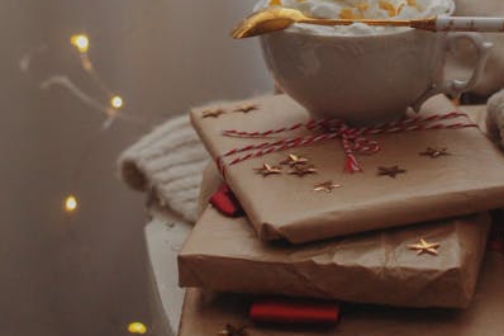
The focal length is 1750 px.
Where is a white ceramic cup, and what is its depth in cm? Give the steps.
Pixel: (366, 70)
Edge pixels: (270, 70), (483, 67)
Size in the image = √((483 - 270)² + (70 - 67)²) = 213 px
Physical size ≈ 10.8 cm
Depth = focal length · physical size / size in the image = 1750 · 10.8 / 213 = 88.7 cm
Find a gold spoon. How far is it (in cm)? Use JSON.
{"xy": [423, 24], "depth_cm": 88.3}
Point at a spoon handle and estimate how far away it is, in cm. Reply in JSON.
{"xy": [442, 23], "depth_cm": 88.5}
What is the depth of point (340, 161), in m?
0.859
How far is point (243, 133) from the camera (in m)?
0.908
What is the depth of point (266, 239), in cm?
79.6
